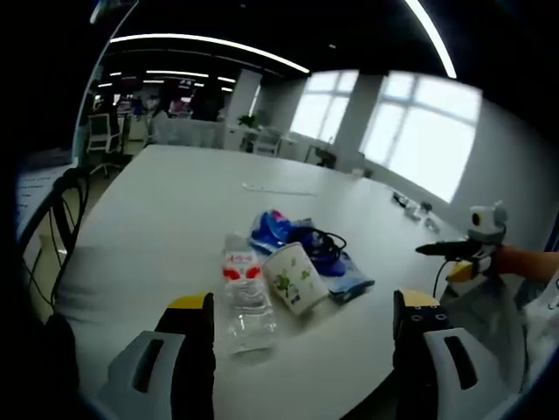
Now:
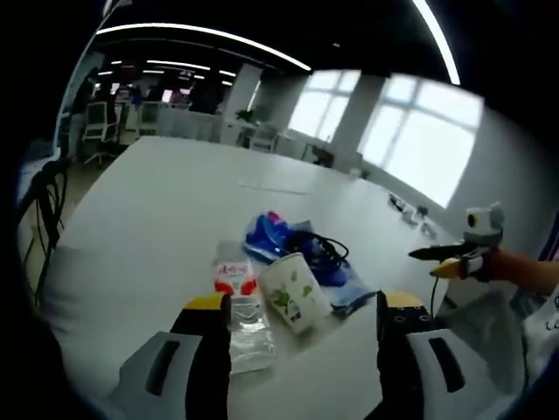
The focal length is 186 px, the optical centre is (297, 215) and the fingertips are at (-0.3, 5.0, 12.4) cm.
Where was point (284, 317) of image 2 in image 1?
[285, 300]
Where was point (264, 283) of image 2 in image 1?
[267, 269]
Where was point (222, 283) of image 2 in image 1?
[229, 270]
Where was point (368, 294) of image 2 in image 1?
[365, 282]
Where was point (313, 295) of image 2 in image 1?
[311, 280]
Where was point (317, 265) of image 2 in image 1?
[317, 256]
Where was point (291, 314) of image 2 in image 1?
[291, 297]
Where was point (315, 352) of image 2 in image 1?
[315, 333]
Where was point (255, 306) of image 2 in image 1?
[258, 287]
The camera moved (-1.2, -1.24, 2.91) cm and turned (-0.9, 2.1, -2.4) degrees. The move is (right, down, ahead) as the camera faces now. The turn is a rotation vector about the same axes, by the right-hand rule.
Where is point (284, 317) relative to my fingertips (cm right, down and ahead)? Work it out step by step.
Same point in image 1: (285, 300)
Lens distortion: too large to triangulate
Depth by eye: about 18.9 cm
Right of the camera: about -1.6 cm
Down from the camera: about 11.6 cm
Offset = (right, down, depth) - fingertips = (-1.6, 11.6, 18.9) - (-0.3, 5.0, 12.4) = (-1.3, 6.6, 6.5) cm
Would the fingertips close on that exact spot? no
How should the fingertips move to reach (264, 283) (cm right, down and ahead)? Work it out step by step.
Same point in image 1: (267, 269)
Lens distortion: too large to triangulate
Depth by eye: about 20.2 cm
Right of the camera: about -3.9 cm
Down from the camera: about 7.8 cm
Offset = (right, down, depth) - fingertips = (-3.9, 7.8, 20.2) - (-0.3, 5.0, 12.4) = (-3.6, 2.8, 7.8) cm
Would the fingertips close on that exact spot? no
